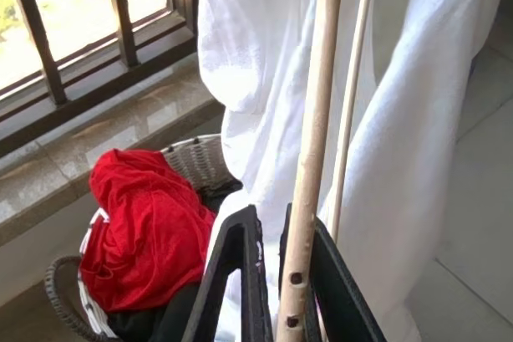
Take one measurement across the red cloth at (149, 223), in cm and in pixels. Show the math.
True size ≈ 21.0 cm
Edge pixels: (140, 309), (157, 152)
Size in the image = √((157 − 140)² + (309 − 152)²) = 158 px
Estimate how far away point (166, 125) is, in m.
0.86
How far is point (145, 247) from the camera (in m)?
0.65
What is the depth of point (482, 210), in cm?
111.2
